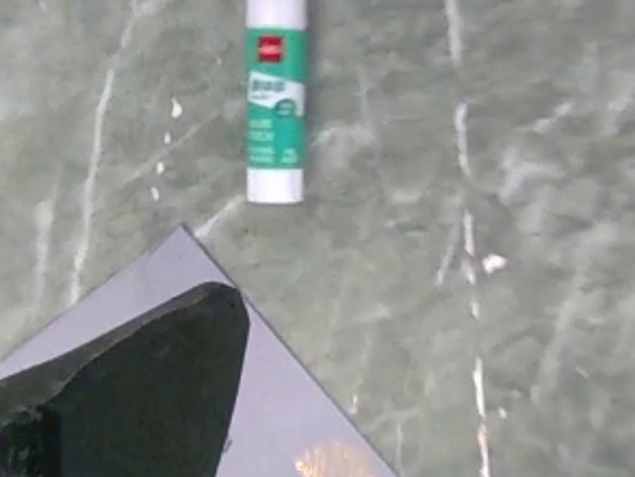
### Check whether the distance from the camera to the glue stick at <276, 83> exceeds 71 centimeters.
no

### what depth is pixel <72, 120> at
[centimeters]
34.4 centimeters

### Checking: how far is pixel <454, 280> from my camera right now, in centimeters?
36.1 centimeters

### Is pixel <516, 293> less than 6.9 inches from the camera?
no

